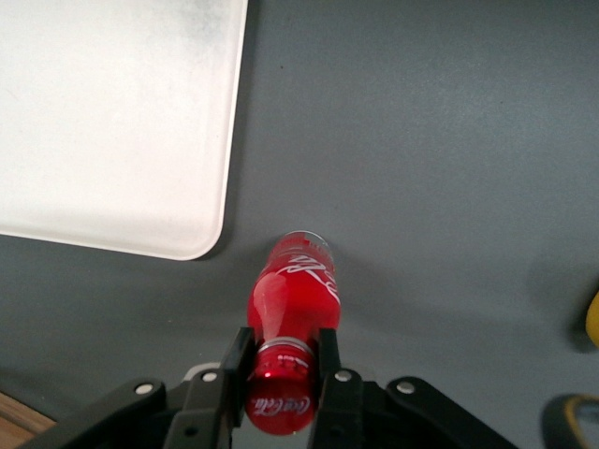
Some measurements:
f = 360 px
Let me know the depth of the spot at pixel (x=351, y=129). In mm, please. Answer in JSON.
Answer: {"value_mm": 288}
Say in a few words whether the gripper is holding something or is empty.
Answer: holding something
Guess how far the spot at pixel (x=579, y=262) is from the lens. In mm, please. Answer in JSON.
Answer: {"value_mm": 306}
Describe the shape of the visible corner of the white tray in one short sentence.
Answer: The tray's visible corner is rounded.
Of the spot at pixel (x=494, y=171) and the coke bottle at (x=292, y=295), which has the smaller depth? Answer in JSON.
Answer: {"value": "coke bottle at (x=292, y=295)"}
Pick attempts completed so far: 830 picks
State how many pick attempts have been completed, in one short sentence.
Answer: 830 picks have been completed so far.
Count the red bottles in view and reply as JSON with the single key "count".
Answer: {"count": 1}
